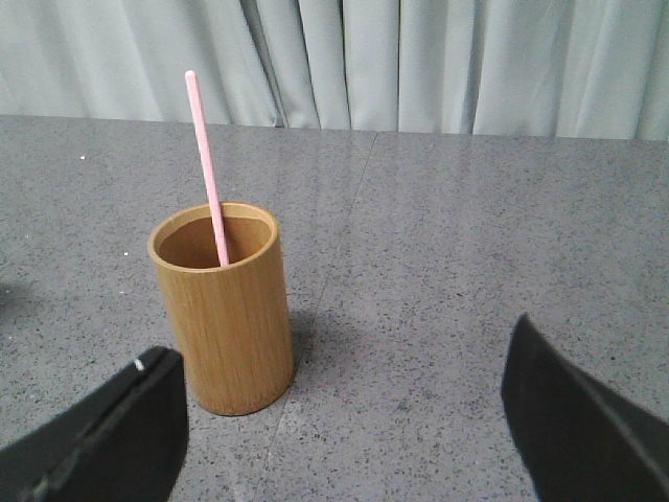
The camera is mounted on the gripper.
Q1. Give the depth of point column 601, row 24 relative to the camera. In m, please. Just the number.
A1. 0.640

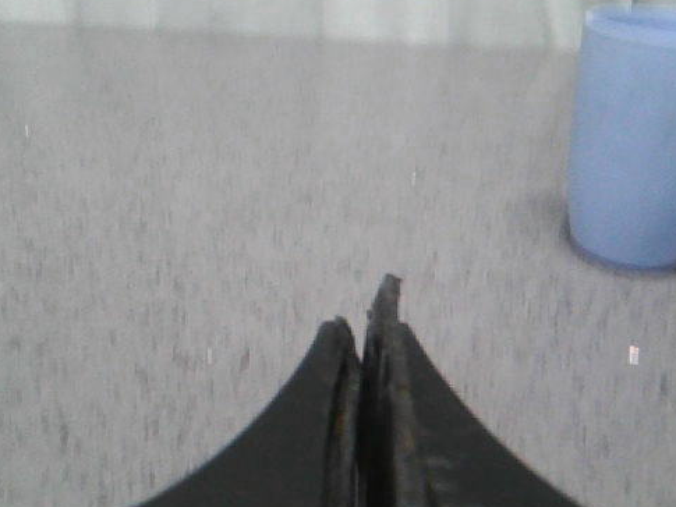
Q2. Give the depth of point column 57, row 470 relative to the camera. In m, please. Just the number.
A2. 0.206

